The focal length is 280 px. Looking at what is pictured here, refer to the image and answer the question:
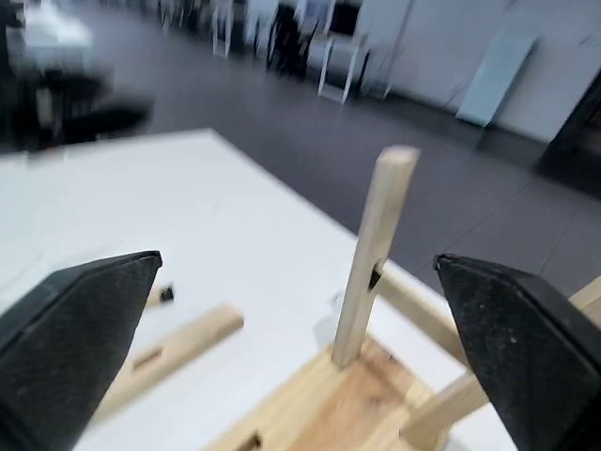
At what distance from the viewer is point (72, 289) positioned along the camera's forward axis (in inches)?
2.41

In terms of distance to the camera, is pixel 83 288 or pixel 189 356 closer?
pixel 83 288

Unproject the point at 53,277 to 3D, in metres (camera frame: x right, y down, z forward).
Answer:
(-0.055, 0.008, 0.063)

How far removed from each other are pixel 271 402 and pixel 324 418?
0.052 metres

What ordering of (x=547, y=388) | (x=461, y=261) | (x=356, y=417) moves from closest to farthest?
(x=547, y=388), (x=461, y=261), (x=356, y=417)

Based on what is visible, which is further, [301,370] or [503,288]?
[301,370]

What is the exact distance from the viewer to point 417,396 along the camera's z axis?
0.995 feet

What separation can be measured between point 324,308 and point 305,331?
48 mm

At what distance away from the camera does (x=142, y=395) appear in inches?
11.31

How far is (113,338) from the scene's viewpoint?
7.4 cm

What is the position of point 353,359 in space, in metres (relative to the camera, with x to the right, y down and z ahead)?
(0.062, 0.132, 0.322)

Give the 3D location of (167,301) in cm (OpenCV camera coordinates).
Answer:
(-17.3, 7.7, 37.5)

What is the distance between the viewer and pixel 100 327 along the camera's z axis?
0.070m

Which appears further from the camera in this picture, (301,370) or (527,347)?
(301,370)

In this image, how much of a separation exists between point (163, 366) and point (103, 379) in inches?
10.41

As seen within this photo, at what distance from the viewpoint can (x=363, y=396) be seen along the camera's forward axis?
0.294 m

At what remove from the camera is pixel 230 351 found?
1.103 feet

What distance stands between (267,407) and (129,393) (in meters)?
0.135

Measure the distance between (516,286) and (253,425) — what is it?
0.267 meters

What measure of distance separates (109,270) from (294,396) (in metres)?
0.260

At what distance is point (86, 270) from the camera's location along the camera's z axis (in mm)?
67

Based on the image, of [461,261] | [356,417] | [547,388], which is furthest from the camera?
[356,417]

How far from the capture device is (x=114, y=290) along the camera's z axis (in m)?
0.075
